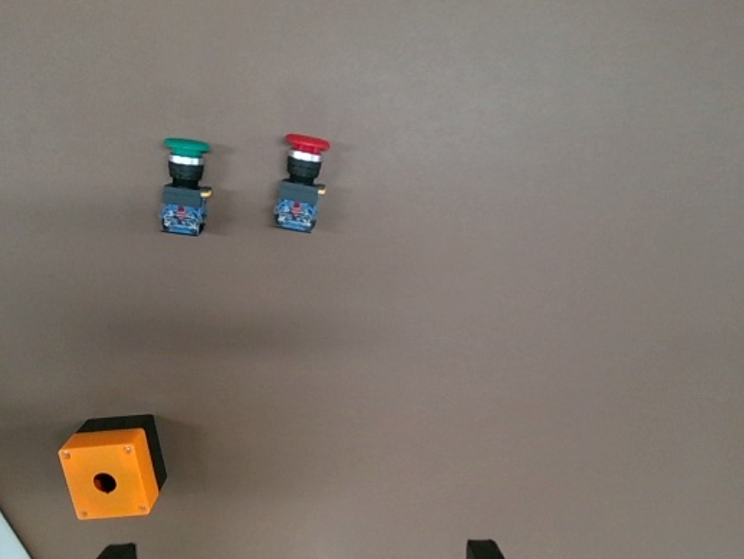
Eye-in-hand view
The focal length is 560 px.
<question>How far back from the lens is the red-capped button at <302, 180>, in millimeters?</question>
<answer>The camera is 481 mm from the red-capped button at <302, 180>.</answer>
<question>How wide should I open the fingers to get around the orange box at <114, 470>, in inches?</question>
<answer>Maybe 3.6 in.</answer>
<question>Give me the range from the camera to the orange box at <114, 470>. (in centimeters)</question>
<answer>52.2 cm, roughly.</answer>
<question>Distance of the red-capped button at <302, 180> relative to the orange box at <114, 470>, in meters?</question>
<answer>approx 0.319 m</answer>
